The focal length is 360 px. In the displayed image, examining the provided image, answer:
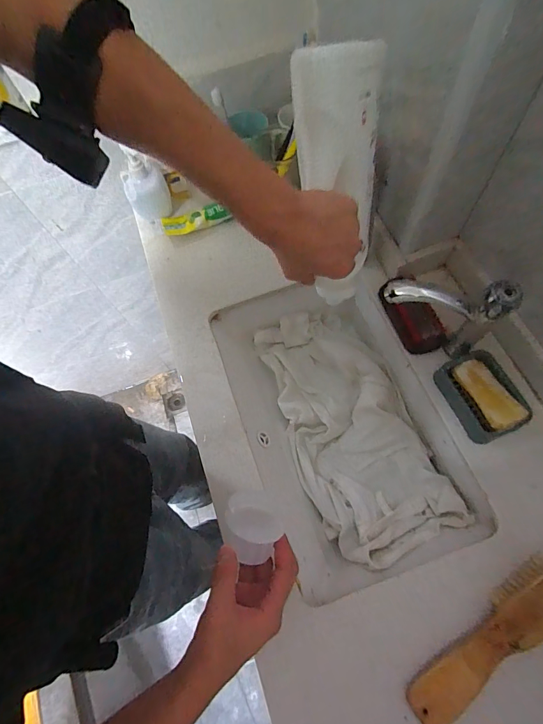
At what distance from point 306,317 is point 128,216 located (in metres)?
0.452

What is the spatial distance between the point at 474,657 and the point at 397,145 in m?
0.622

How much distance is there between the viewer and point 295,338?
663 millimetres

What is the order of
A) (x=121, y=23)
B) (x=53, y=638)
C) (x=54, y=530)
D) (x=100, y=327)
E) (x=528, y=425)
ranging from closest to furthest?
(x=121, y=23) < (x=53, y=638) < (x=54, y=530) < (x=528, y=425) < (x=100, y=327)

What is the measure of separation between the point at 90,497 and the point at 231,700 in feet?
3.363

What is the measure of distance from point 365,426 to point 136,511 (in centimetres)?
36.2

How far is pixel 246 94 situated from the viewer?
0.642 m

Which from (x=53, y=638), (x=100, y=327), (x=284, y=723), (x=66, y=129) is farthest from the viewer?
(x=100, y=327)

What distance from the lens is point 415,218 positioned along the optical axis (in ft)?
1.670

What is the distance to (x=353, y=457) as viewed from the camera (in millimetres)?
578

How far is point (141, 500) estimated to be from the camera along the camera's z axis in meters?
0.458

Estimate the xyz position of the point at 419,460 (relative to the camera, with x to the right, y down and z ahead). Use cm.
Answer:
(23.3, 15.4, 57.2)

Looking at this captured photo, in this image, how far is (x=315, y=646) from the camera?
436 mm

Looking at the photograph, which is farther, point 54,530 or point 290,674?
point 290,674

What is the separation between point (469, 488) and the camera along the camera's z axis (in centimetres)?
52.2

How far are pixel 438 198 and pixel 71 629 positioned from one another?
620 millimetres

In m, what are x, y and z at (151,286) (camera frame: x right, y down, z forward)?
(-0.322, -0.201, 0.980)

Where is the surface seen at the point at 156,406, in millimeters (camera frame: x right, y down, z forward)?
(-435, 167, 1370)

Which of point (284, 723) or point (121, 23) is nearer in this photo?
point (121, 23)

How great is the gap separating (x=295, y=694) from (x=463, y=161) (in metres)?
0.663

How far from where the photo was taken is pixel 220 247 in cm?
66.6

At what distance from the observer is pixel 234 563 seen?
1.116ft

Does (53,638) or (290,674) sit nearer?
(53,638)
